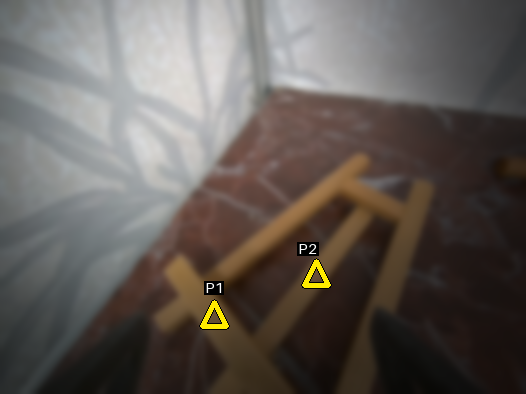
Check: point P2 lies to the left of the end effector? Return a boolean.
False
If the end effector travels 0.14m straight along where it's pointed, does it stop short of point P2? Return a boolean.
False
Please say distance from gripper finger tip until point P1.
About 0.089m.
